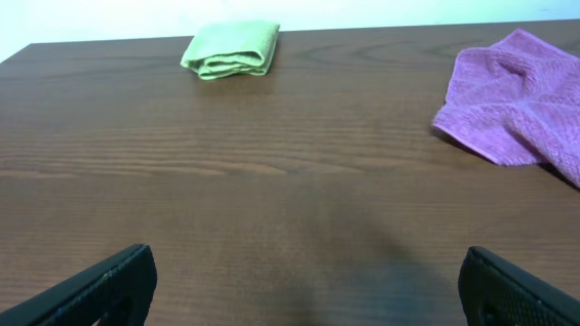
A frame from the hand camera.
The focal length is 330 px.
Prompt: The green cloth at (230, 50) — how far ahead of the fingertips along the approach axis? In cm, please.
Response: 39.1 centimeters forward.

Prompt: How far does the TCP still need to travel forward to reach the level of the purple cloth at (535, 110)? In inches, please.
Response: Roughly 10.0 inches ahead of the tips.

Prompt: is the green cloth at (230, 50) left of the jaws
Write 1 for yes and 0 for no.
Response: 1

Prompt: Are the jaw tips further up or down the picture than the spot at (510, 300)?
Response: The jaw tips are further up in the picture.

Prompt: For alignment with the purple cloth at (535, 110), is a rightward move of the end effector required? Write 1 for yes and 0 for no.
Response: 1

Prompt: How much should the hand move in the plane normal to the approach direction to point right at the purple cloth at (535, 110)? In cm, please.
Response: Move 24.0 centimeters right and 4.6 centimeters down.

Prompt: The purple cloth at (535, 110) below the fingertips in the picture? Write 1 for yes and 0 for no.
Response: 0.

